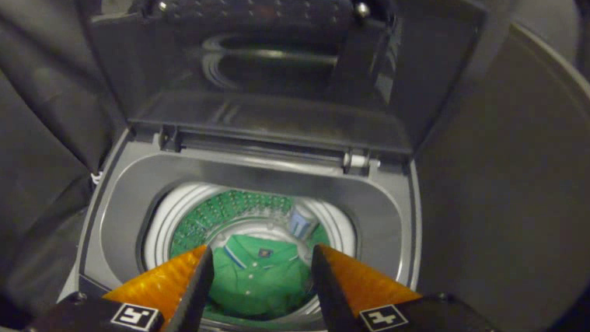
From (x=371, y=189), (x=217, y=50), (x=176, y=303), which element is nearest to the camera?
(x=176, y=303)

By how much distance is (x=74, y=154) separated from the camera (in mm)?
658

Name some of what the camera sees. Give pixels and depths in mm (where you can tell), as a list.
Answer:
- drum [252, 234]
- raised lid [269, 55]: 188 mm

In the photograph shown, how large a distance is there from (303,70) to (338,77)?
0.03 m

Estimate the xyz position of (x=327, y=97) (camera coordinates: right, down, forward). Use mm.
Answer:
(30, -70, 217)

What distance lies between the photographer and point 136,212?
240mm

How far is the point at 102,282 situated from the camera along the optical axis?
0.17m

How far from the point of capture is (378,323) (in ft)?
0.23

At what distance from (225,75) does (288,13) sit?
88 mm

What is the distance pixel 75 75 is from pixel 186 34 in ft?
2.10

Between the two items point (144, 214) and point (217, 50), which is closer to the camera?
point (217, 50)

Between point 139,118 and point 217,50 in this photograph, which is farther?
point 139,118

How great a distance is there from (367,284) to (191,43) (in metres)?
0.24

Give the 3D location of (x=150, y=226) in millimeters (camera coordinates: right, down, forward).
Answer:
(-171, 88, 258)

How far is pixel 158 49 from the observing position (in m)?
0.18

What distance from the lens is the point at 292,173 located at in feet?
0.79

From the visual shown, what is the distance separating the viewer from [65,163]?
641 mm

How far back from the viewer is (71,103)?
0.54 m
